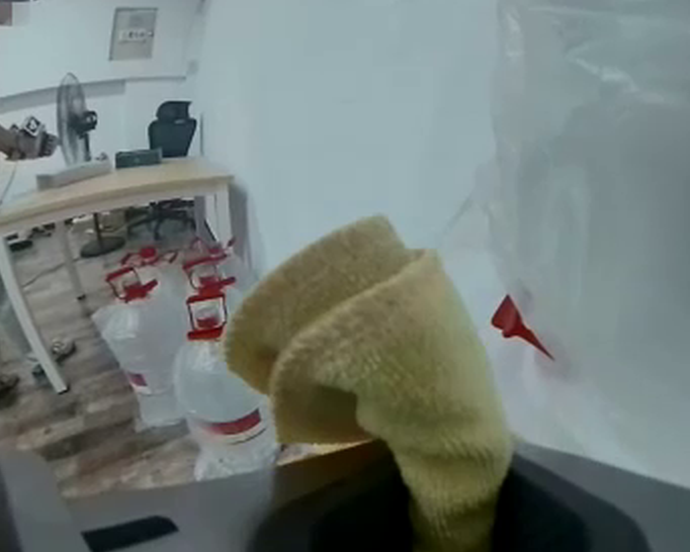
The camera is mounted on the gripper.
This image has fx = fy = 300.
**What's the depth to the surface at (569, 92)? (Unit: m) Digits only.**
0.204

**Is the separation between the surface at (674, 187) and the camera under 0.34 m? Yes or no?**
Yes

